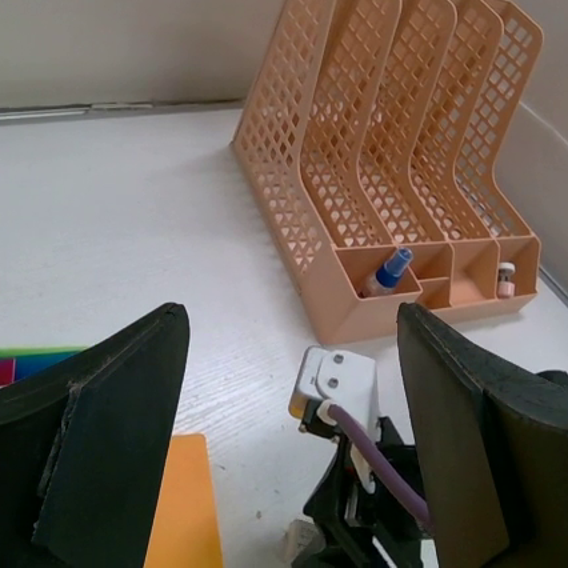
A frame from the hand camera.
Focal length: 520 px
Suppose the photo is turned upside down. Does the small bottle near (380, 284) end up nearer the bottom than the orange folder? yes
Turning the image 90 degrees clockwise, in which half would the small bottle near (380, 284) land, top or bottom? bottom
Would the orange folder mostly fit inside a crop of the image's right half? no
If a robot mixed up left and right and fetched what it thought was the left one of the small bottle near (380, 284) and the orange folder in this image, which would it bring, the orange folder or the small bottle near (380, 284)? the small bottle
